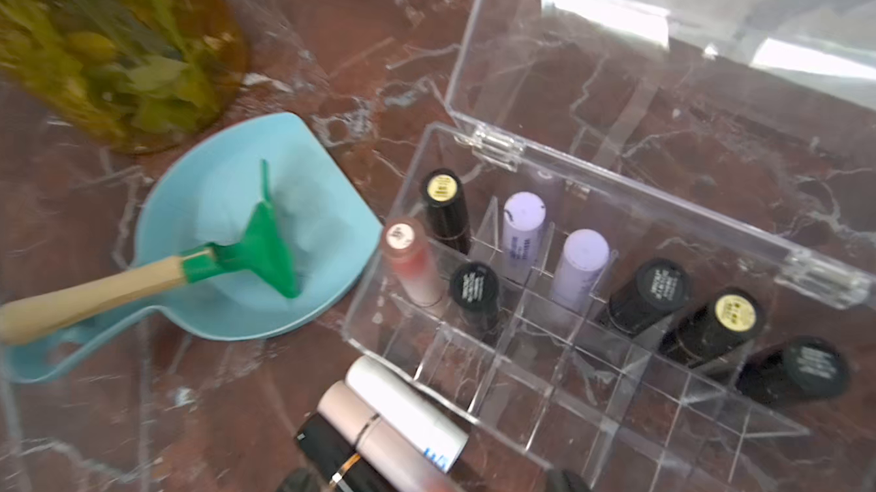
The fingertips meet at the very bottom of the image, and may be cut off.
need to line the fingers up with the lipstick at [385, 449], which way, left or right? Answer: Left
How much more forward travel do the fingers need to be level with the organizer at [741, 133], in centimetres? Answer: 20.9 cm
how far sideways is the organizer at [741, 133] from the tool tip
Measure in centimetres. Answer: Right: 19.1 cm
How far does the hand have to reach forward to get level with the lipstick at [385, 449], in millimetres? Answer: 88 mm
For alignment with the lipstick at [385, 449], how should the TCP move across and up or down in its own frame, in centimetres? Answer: Left: 2.3 cm, down: 9.7 cm
